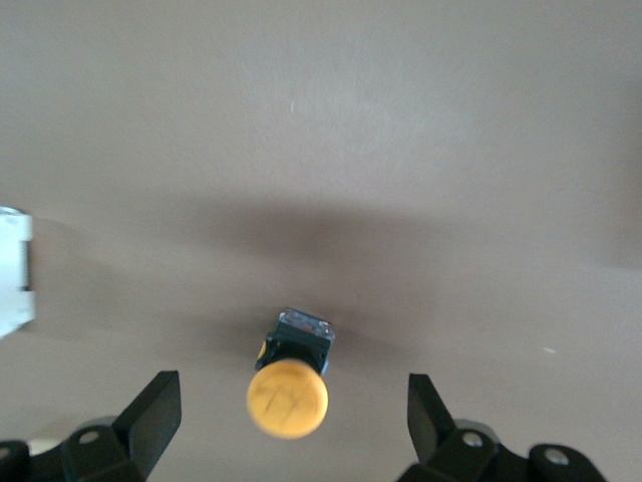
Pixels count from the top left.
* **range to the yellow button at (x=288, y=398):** 180 mm
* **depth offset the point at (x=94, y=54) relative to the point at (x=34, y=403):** -44 mm
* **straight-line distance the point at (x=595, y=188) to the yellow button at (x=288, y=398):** 219 mm
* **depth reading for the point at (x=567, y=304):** 250 mm
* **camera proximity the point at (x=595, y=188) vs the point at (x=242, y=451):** The point at (x=595, y=188)
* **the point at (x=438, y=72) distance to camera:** 225 mm
